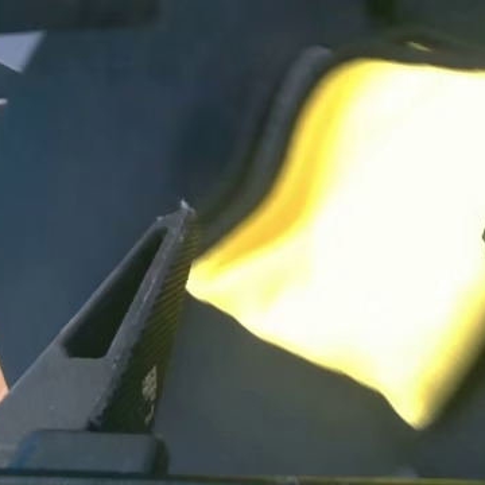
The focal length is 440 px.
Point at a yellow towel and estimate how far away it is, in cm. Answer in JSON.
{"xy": [433, 147], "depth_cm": 19.7}
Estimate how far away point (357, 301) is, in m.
0.201
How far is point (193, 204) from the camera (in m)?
0.298
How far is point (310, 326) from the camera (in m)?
0.208
